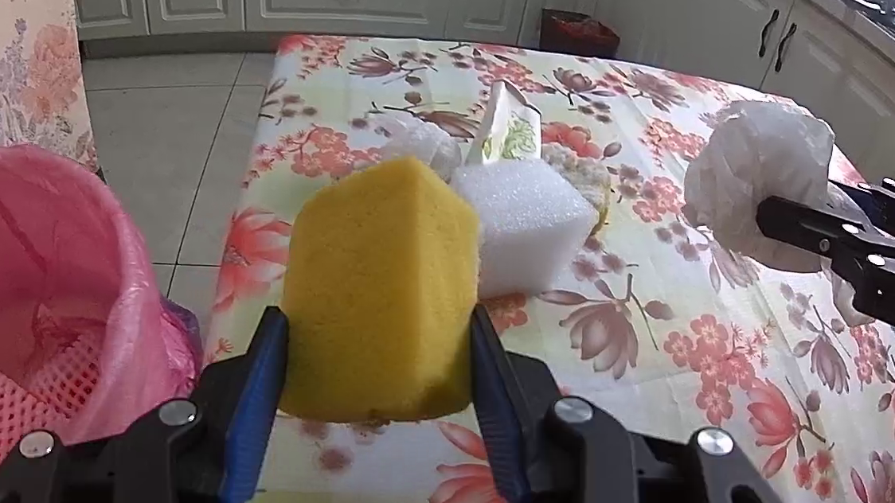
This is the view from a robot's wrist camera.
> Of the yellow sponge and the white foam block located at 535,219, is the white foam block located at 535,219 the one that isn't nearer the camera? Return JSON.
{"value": "yes"}
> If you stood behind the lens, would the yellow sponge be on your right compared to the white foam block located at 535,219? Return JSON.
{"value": "no"}
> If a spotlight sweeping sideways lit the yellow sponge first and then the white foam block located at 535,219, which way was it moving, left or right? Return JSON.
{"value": "right"}
